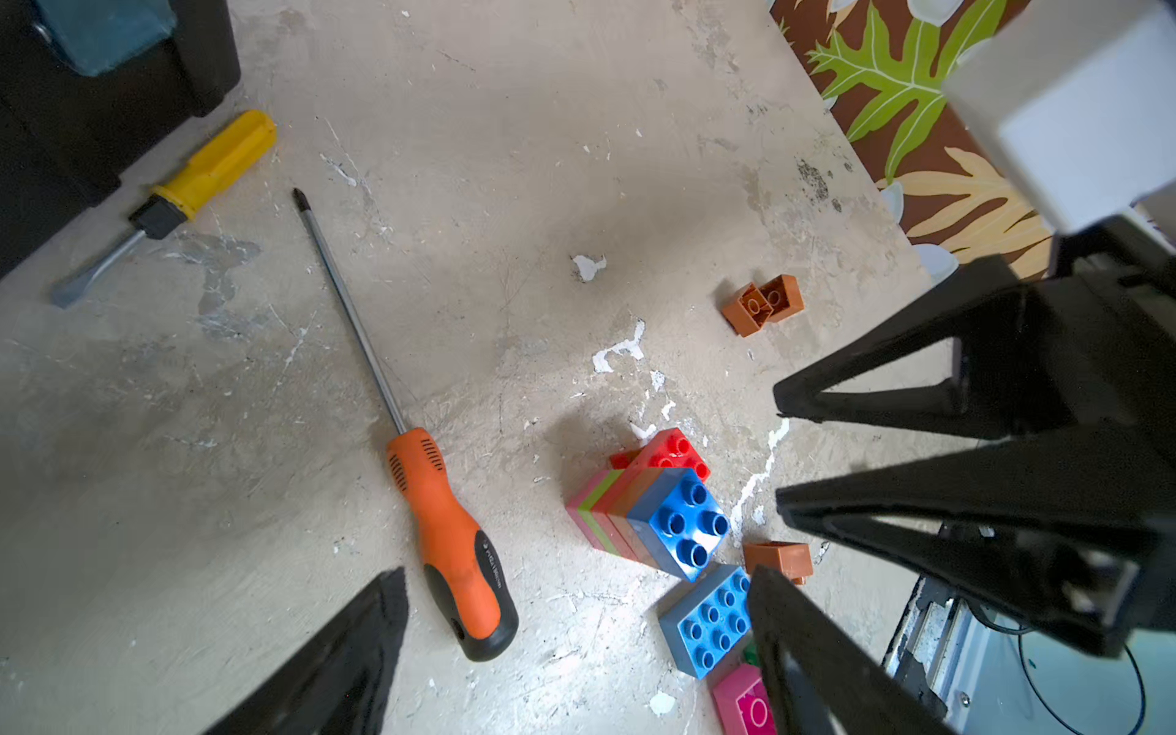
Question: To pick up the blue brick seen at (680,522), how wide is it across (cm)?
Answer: 3.6 cm

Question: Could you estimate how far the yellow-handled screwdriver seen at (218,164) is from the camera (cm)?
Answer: 21.2 cm

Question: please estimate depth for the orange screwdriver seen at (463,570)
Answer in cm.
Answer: 19.1 cm

